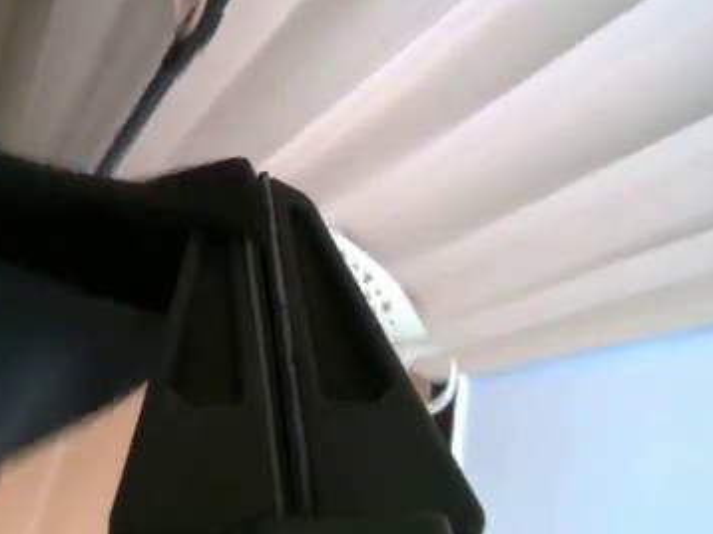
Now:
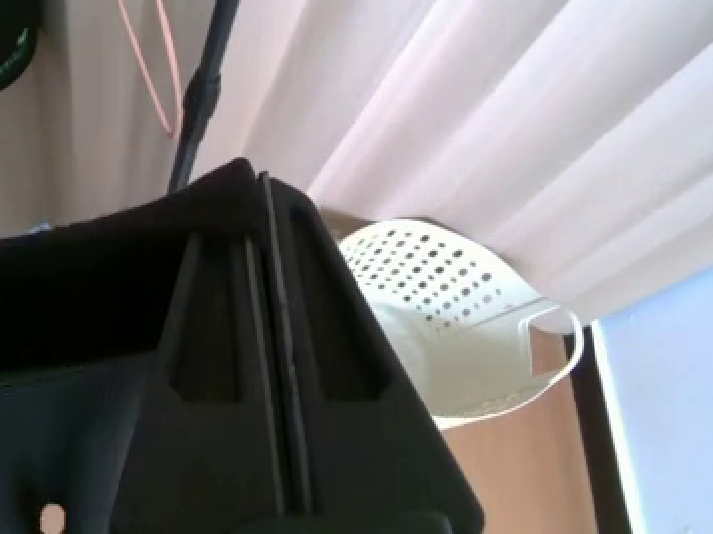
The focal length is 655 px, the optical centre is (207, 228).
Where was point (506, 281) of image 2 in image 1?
[402, 315]
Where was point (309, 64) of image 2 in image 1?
[297, 46]
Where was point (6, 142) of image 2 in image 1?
out of view
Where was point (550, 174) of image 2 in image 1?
[477, 225]
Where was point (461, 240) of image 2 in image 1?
[373, 264]
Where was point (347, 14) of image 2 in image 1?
[351, 8]
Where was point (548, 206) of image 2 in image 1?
[464, 255]
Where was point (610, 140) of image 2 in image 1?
[539, 208]
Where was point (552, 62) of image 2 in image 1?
[516, 118]
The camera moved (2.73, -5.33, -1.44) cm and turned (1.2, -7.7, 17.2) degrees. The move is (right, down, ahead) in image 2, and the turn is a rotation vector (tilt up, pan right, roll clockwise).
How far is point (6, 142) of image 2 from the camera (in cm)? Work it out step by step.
In image 1: out of view, so can't triangulate
Estimated depth ≈ 110.6 cm
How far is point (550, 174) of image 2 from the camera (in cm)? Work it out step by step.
In image 1: (477, 225)
Lens distortion: small
Corrected for the turn = (477, 225) rotated by (-1.2, 7.7, -17.2) degrees = (573, 140)
Shift in y = 140 − 174 = -34 px
Pixels from centre = 140 − 228 = -88 px
Depth = (focal length × move down − pixels from centre × move ahead) / shift = (655 × (-5.33) − (-88) × (-1.44)) / (-34) = (-3491.15 − 126.72) / (-34) = -3617.87 / (-34) = 106.4 cm
